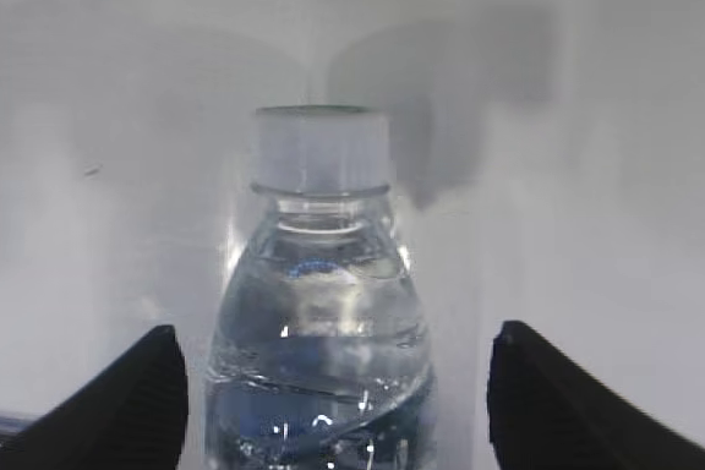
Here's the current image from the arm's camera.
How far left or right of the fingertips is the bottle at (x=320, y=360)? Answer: left: 3 mm
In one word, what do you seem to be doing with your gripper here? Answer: Grasping
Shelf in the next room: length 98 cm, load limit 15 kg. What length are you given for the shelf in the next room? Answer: The shelf's length is given as 98 cm.
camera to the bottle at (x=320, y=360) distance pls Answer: 135 mm
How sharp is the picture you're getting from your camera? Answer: Somewhat soft and blurry
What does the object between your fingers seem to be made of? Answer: It seems to be made of clear plastic.
